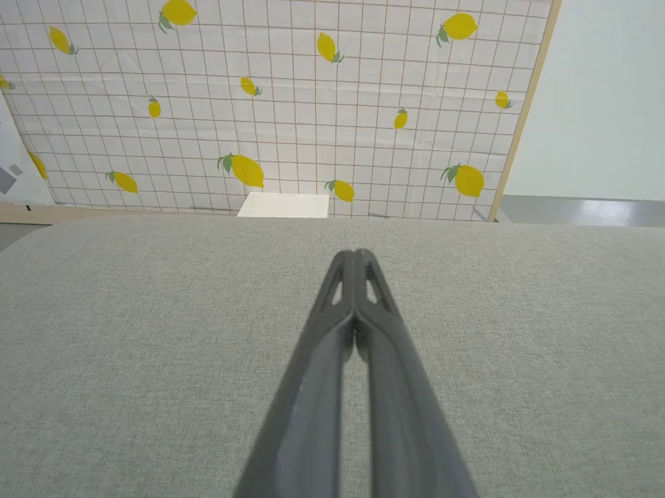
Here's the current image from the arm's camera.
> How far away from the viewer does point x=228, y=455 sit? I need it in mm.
Looks like 195 mm.
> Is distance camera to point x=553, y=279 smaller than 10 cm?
No.
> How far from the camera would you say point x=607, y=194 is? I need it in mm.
Point x=607, y=194 sits about 1091 mm away.
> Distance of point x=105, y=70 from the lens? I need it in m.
Estimated at 0.762 m.
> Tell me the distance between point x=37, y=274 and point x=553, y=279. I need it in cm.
~50.7 cm
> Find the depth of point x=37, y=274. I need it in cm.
Maybe 33.3 cm.
